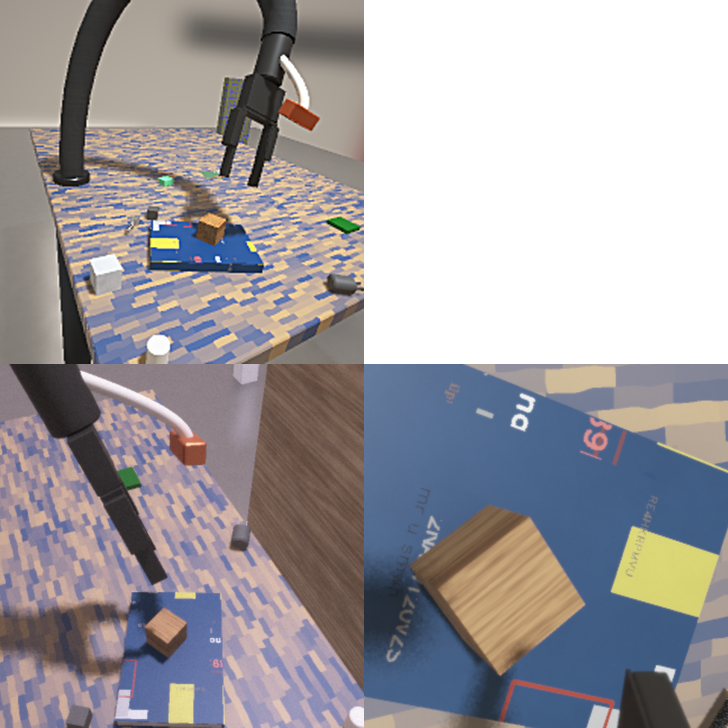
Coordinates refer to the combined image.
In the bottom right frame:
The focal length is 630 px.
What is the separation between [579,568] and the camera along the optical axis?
0.850 feet

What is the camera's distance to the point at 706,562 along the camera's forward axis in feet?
0.939

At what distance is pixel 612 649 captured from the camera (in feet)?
0.894

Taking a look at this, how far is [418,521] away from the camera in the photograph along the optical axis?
22.7 centimetres

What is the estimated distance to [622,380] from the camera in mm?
274

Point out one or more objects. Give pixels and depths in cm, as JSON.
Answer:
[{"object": "cube", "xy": [499, 585], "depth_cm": 20.4}, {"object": "book", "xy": [423, 476], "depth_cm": 22.5}, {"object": "bolt", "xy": [720, 723], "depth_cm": 31.4}]

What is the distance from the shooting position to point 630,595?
27.2 cm

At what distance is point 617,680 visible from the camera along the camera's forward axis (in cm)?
27.6
